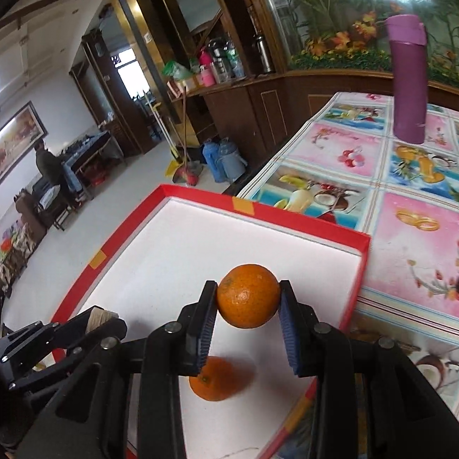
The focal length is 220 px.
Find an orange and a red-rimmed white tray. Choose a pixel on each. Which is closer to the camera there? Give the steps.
Orange: pixel (249, 292), depth ≈ 9.9 cm
Red-rimmed white tray: pixel (184, 238), depth ≈ 23.3 cm
Depths: 9.9 < 23.3
Closer: orange
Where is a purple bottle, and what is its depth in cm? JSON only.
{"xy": [406, 128], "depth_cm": 25.1}
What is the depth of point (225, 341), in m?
0.151
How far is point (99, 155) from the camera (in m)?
3.133
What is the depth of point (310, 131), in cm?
33.4
